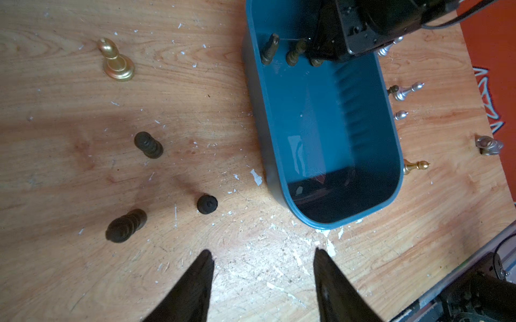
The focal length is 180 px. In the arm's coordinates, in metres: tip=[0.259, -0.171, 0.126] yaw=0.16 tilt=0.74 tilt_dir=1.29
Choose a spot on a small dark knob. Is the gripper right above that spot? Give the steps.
Small dark knob: pixel (393, 89)
Going straight down, the gripper lands at: (224, 224)
Error right in the picture ≈ 0.261 m
Error up in the picture ≈ 0.186 m
Picture right, in the arm's axes = (cos(yaw), sin(yaw)) = (cos(0.16), sin(0.16)) = (0.987, 0.159)
Picture up, in the arm's axes = (-sin(yaw), cos(yaw)) = (-0.159, 0.987)
Move = error right × picture right + error up × picture up = 0.261 × (0.987, 0.159) + 0.186 × (-0.159, 0.987) = (0.228, 0.225) m
New position = tip + move = (0.259, -0.171) + (0.228, 0.225) = (0.487, 0.054) m
Distance to move = √(0.228² + 0.225²) = 0.320 m
Lined up (within 0.02 m)? 0.320 ≥ 0.02, so no
